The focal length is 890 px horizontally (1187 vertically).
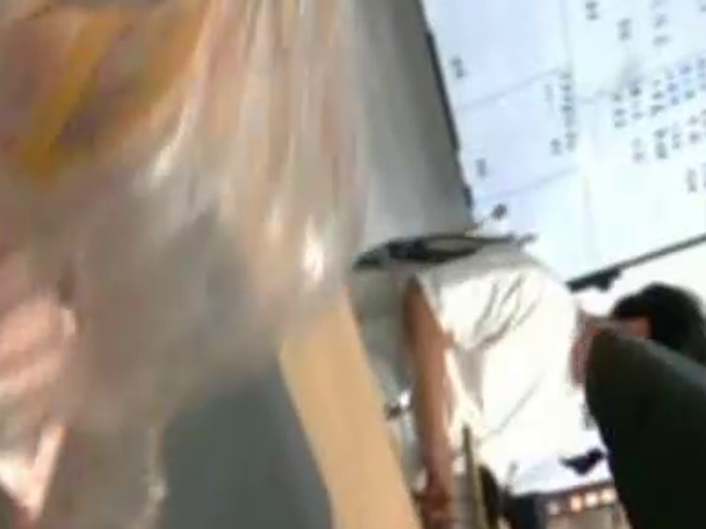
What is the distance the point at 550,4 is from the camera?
2960 mm

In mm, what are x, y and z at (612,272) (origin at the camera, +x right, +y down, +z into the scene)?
(882, 31, 3354)

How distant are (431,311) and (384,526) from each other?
1.335 meters

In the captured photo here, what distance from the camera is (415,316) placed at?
2158 mm

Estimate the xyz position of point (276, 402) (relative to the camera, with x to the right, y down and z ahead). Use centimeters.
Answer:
(-4.7, 6.2, 53.0)

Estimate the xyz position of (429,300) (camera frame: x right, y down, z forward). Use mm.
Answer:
(165, 66, 2137)

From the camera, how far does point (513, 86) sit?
3.085 meters

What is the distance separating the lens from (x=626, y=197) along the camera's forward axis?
3189mm

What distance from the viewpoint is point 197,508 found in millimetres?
376

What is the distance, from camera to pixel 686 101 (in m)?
3.006

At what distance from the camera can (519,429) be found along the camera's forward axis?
7.235 ft

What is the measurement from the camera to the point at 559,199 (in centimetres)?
333.0

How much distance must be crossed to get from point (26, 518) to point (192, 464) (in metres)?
0.147

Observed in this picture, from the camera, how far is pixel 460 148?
3.175m
